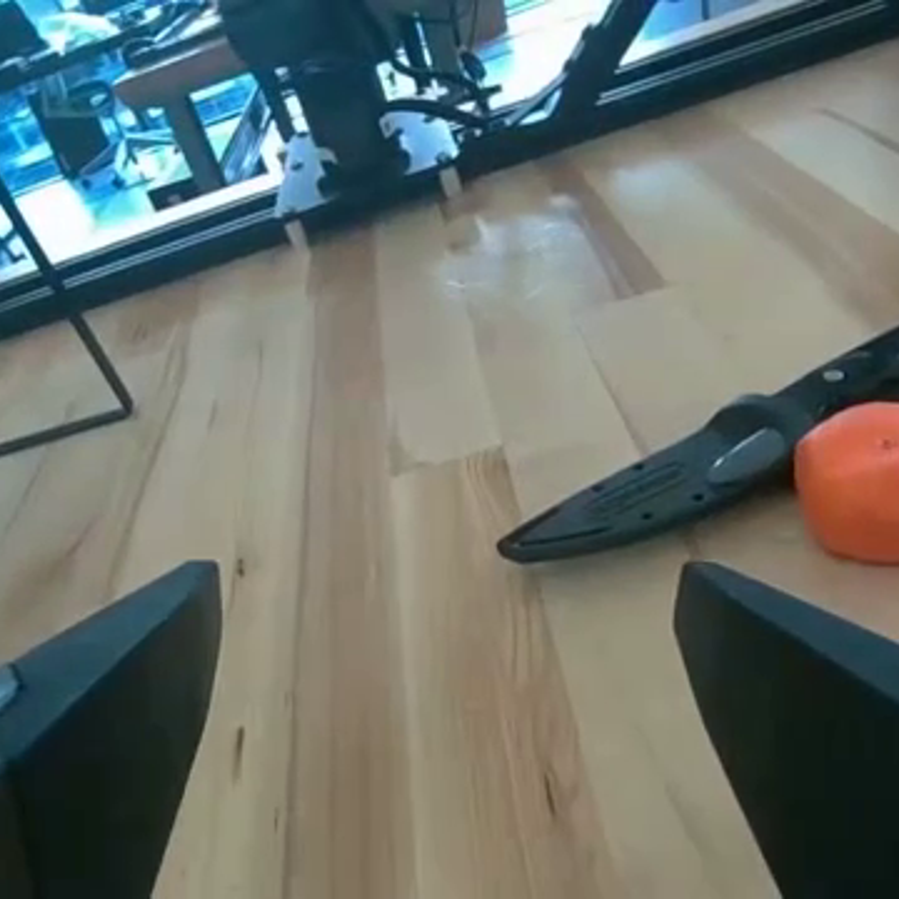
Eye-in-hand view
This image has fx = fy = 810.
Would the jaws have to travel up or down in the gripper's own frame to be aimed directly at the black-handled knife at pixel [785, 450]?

Move the gripper down.

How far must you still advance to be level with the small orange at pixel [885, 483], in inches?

Something like 3.3 in.

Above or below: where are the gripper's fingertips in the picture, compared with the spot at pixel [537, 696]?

The gripper's fingertips appear above the spot at pixel [537, 696] in the picture.

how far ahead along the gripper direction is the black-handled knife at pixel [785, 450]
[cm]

12.3 cm in the pointing direction.

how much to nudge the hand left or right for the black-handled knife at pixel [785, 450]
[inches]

Something like 4.1 in right.

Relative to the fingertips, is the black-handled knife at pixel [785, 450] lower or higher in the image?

The black-handled knife at pixel [785, 450] is higher in the image.

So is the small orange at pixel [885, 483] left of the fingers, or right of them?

It's right for the small orange at pixel [885, 483].

